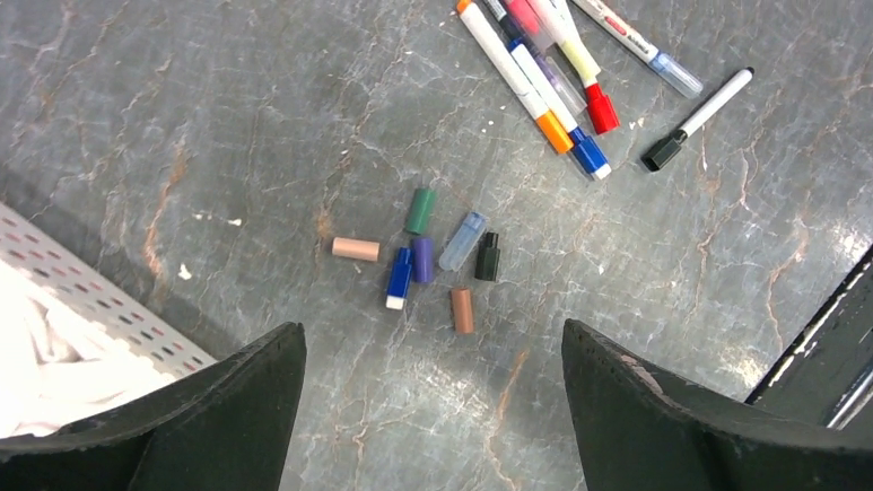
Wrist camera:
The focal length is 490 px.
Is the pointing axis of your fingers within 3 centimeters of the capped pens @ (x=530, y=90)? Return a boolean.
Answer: False
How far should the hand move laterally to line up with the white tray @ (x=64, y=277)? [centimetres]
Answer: 20.9 centimeters left.
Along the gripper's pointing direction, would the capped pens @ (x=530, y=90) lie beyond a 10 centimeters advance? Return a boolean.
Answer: True
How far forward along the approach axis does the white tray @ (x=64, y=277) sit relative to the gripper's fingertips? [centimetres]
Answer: 9.3 centimeters.
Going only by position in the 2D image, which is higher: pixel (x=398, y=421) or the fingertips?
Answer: The fingertips.
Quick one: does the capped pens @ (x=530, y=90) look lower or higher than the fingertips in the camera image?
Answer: Higher.
